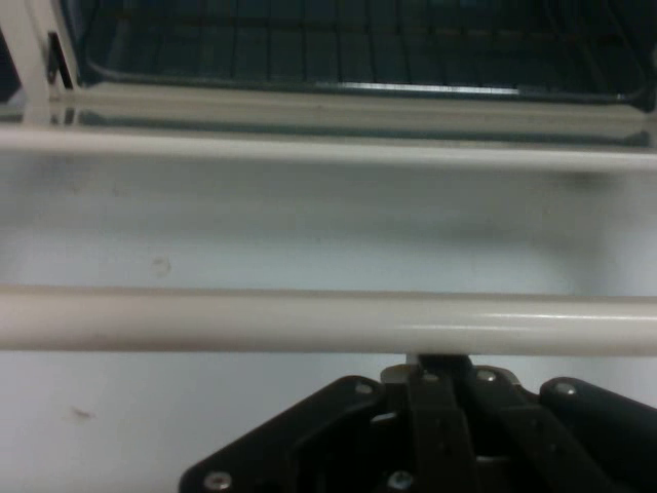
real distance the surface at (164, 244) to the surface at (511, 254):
220 mm
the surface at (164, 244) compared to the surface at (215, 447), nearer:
the surface at (215, 447)
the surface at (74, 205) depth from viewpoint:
396 mm
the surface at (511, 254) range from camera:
402 mm
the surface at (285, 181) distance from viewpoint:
424 mm
